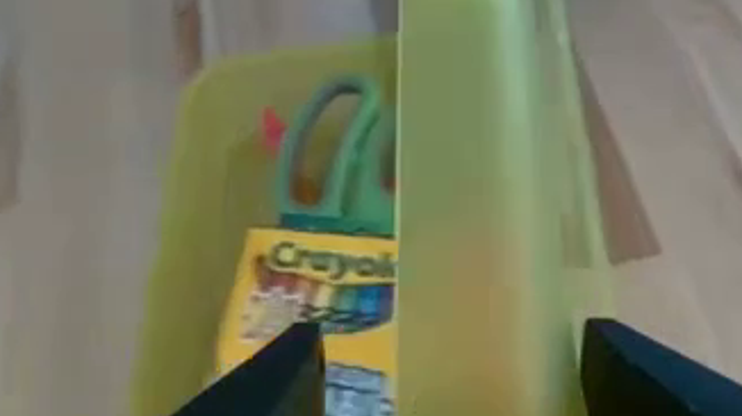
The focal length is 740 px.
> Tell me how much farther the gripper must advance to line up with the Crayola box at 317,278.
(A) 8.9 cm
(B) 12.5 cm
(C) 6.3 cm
B
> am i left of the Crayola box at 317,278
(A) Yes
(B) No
B
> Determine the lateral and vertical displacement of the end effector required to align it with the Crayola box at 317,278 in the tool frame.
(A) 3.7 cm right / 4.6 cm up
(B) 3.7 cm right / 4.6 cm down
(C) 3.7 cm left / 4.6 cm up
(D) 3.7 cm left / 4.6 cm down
D
